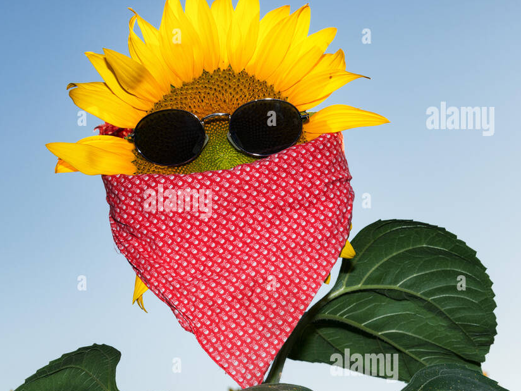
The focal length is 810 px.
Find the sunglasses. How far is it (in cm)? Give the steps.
Pixel: (243, 131)
Edges: (131, 140), (308, 119)
Size in pixels = √((308 - 131)² + (140 - 119)²) = 178 px
True size ≈ 14.4 cm
Depth = focal length × true size / size in pixels = 810 × 14.4 / 178 = 65.5 cm
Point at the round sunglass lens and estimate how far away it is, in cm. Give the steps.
Pixel: (169, 138)
Edges: (135, 138), (205, 136)
Size in pixels = √((205 - 135)² + (138 - 136)²) = 70 px
True size ≈ 5.7 cm
Depth = focal length × true size / size in pixels = 810 × 5.7 / 70 = 66.0 cm
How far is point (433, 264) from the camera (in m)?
0.722
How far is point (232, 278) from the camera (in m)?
0.609
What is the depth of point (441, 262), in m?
0.722
